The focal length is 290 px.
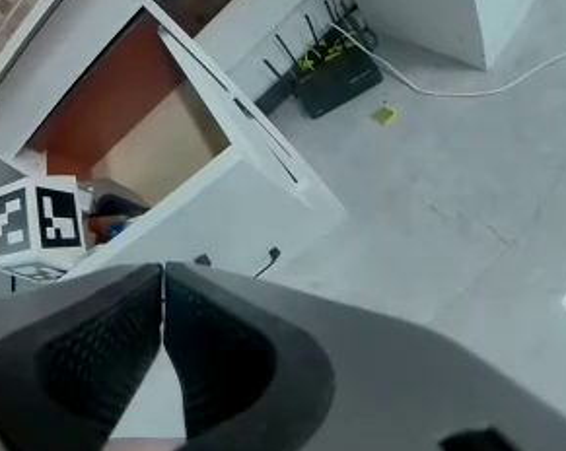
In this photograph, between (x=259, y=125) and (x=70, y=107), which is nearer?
(x=70, y=107)

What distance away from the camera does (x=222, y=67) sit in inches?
29.37

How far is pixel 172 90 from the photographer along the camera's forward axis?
0.41 m

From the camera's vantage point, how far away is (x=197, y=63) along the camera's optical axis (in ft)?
0.99

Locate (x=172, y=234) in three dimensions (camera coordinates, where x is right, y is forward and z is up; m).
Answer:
(-0.075, 0.201, -0.009)

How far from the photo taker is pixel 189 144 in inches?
14.92

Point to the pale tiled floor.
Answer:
[563, 123]

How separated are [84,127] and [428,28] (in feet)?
2.90

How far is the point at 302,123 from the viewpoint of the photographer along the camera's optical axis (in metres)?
0.94

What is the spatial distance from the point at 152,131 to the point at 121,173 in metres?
0.09

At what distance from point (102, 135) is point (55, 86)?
0.15 meters

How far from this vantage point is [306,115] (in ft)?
3.10

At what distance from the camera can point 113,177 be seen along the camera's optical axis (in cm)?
42.9

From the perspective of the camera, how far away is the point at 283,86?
0.98 m

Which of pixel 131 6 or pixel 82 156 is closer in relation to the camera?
pixel 131 6

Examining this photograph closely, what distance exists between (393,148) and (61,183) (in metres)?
0.75

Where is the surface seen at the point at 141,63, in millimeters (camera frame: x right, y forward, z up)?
(-193, 338, 227)

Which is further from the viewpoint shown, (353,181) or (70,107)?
(353,181)
